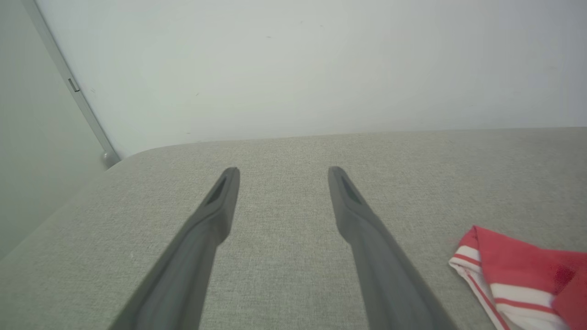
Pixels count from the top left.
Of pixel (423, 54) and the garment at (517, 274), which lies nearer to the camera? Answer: garment at (517, 274)
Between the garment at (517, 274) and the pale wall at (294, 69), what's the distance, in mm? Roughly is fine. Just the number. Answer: 513
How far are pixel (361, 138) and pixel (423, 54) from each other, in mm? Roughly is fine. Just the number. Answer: 286
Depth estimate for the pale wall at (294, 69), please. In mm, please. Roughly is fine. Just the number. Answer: 540
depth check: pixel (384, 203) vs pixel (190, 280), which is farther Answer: pixel (384, 203)
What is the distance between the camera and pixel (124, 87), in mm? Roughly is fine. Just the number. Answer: 599
